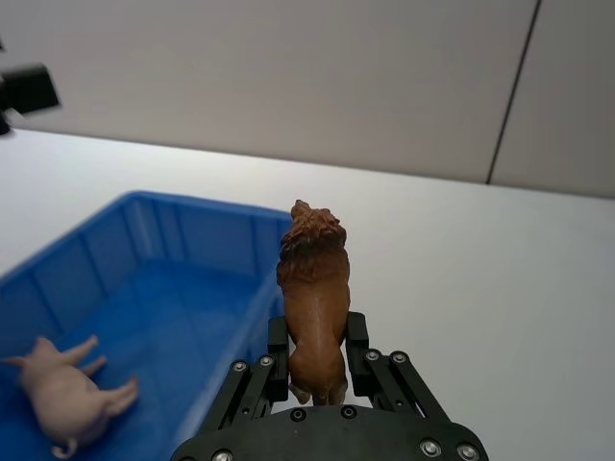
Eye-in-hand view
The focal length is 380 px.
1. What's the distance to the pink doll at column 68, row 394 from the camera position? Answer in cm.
roughly 22.0 cm
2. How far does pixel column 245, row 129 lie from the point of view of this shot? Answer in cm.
roughly 57.4 cm
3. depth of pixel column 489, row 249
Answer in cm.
roughly 39.2 cm
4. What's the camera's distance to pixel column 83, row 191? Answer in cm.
roughly 49.9 cm
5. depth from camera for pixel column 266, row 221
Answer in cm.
roughly 31.1 cm
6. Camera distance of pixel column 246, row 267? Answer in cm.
roughly 34.4 cm
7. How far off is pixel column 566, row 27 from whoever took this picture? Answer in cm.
roughly 40.6 cm
